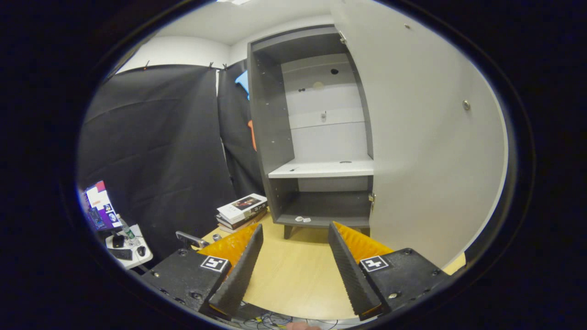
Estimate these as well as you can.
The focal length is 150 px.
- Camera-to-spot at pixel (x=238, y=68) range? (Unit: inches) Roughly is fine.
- 36 inches.
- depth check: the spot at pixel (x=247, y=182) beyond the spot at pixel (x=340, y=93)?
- Yes.
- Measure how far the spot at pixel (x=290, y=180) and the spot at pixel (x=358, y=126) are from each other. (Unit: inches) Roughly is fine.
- 16 inches.
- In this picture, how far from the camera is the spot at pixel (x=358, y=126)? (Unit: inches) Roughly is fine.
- 24 inches.
